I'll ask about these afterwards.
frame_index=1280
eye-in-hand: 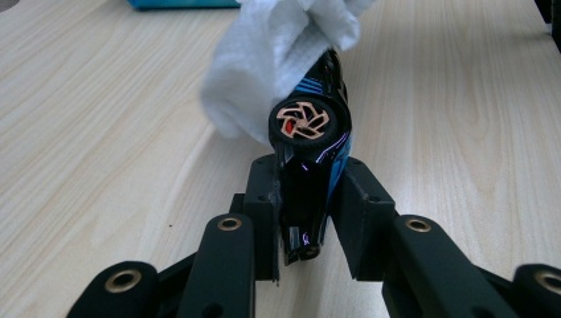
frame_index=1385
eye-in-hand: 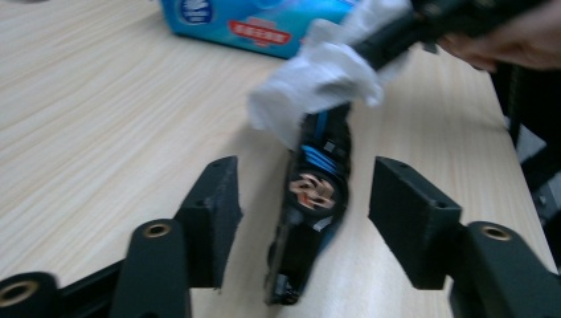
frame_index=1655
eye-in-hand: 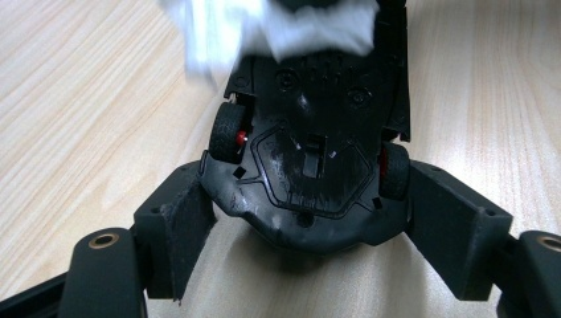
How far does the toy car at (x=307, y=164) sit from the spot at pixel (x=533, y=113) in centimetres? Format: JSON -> {"answer_cm": 11.3}
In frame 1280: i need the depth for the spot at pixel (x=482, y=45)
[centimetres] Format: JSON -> {"answer_cm": 22.4}
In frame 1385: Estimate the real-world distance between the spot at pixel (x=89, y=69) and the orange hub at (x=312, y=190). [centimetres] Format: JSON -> {"answer_cm": 23.5}
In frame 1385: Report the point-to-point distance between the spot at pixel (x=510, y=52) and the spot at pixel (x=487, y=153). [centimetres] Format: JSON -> {"answer_cm": 12.5}
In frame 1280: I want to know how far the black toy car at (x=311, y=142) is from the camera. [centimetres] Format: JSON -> {"answer_cm": 7.7}
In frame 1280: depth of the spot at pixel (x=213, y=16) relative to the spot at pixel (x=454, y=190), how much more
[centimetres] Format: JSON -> {"answer_cm": 11.5}
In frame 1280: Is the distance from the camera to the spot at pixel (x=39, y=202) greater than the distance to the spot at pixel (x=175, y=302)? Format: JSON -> {"answer": true}
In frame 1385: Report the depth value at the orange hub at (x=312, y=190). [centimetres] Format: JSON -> {"answer_cm": 9.5}
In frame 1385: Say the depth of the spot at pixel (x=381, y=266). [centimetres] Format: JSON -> {"answer_cm": 16.8}
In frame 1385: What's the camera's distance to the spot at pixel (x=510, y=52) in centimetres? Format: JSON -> {"answer_cm": 16.8}
